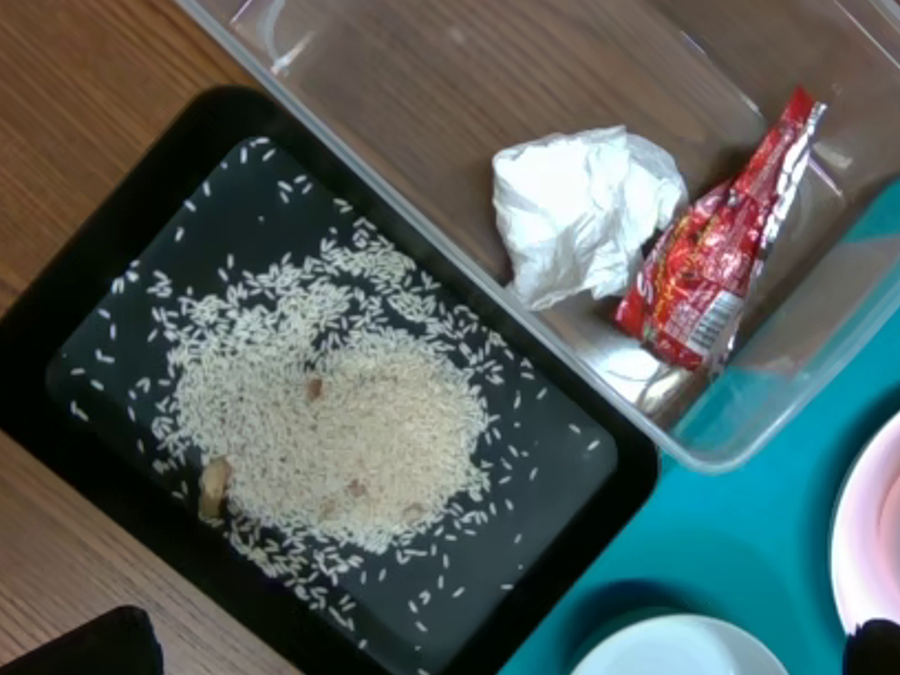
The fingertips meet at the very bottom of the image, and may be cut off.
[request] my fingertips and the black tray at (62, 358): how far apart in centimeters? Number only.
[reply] 33.7
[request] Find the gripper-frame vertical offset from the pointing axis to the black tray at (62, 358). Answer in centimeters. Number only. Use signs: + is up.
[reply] -6.5
